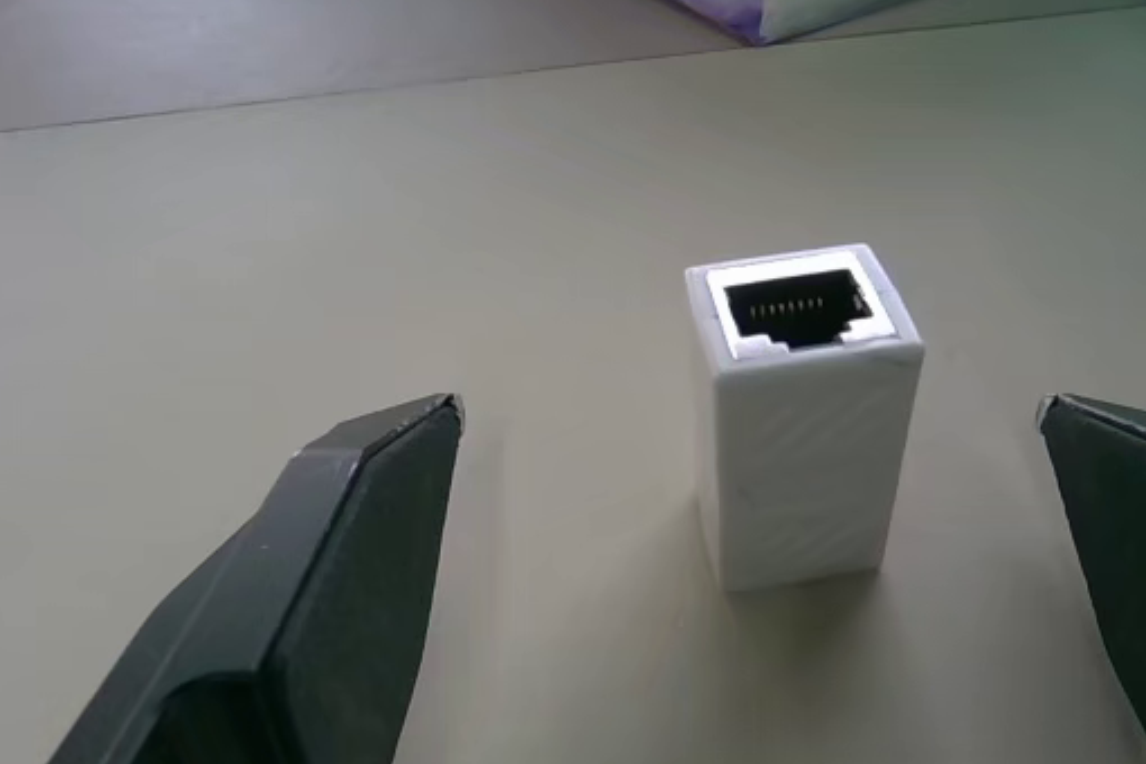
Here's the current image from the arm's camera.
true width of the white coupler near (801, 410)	2.1 centimetres
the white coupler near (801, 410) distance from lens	8.7 centimetres
